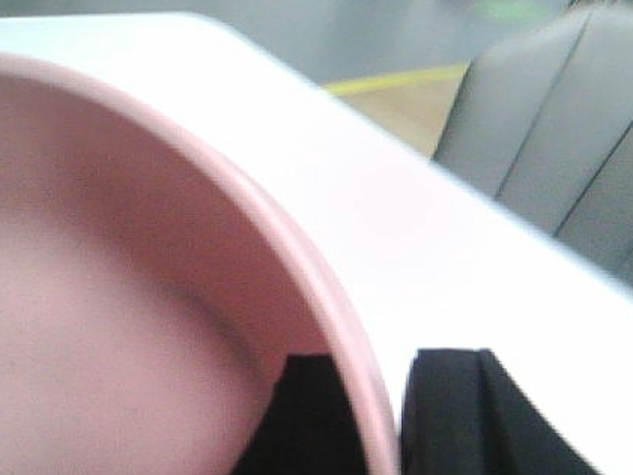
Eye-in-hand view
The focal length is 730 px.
From the lens, the spot at pixel (226, 406) is about 15 centimeters away.
A string stretched from the spot at pixel (591, 373) to the spot at pixel (364, 139) would measure 33 centimeters.
In terms of distance to the camera, between the spot at pixel (84, 417) and the spot at pixel (528, 157) the larger belongs to the spot at pixel (528, 157).
